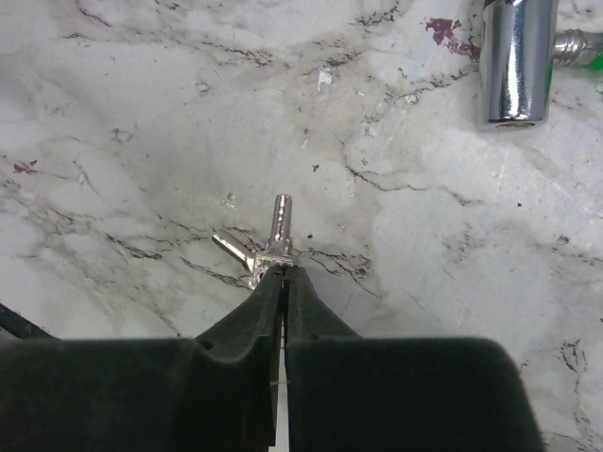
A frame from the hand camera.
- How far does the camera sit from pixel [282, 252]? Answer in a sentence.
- That's 15.8 centimetres.
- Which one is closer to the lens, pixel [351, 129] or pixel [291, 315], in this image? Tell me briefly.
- Pixel [291, 315].
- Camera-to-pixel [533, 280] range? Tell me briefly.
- Around 14.3 centimetres.
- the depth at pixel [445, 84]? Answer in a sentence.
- Its depth is about 13.9 centimetres.
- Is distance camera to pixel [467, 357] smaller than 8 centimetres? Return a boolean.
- true
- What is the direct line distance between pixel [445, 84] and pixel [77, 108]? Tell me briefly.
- About 16.3 centimetres apart.
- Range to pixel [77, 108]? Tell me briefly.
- Roughly 17.1 centimetres from the viewpoint.
